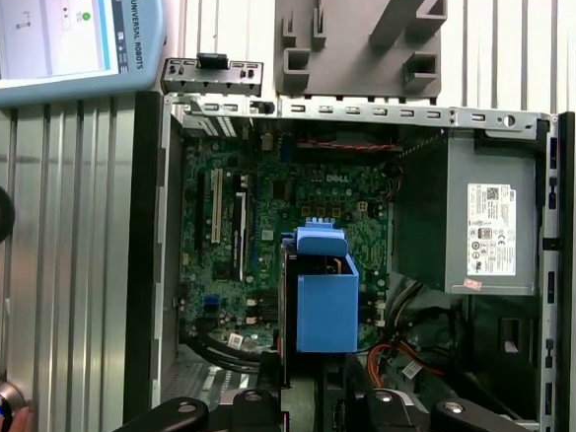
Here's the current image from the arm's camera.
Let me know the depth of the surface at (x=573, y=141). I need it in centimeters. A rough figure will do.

Estimated at 32 centimeters.

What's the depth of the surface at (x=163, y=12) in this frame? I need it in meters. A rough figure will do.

About 0.44 meters.

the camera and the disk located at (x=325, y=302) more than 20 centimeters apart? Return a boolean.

false

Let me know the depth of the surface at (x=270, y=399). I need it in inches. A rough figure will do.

About 4 inches from the camera.

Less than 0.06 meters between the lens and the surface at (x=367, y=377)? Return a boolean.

false

